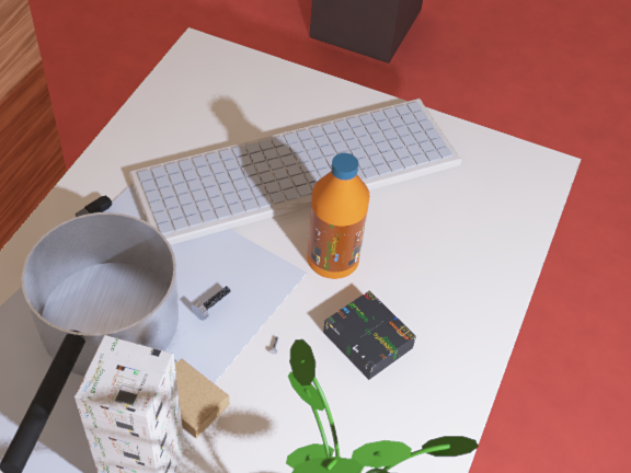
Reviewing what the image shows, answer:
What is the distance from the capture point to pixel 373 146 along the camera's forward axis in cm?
125.4

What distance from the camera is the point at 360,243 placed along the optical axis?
1.105m

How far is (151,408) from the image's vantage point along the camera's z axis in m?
0.792

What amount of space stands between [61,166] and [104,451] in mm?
1098

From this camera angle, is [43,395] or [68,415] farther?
[68,415]

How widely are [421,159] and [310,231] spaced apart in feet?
0.763

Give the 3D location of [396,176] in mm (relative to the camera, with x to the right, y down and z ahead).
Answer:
(108, -80, 1226)

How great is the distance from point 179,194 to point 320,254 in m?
0.215

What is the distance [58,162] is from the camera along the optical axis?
6.028 ft

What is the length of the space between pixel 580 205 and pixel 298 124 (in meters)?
1.146

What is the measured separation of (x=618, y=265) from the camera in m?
2.118

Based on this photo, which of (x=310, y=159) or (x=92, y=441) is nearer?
(x=92, y=441)

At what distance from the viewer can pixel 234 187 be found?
47.04 inches

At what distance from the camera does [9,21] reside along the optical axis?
151.5 centimetres

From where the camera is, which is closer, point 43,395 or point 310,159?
point 43,395

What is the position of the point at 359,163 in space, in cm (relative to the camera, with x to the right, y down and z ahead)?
(6.0, -9.9, 123.2)

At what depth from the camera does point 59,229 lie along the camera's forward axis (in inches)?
40.82

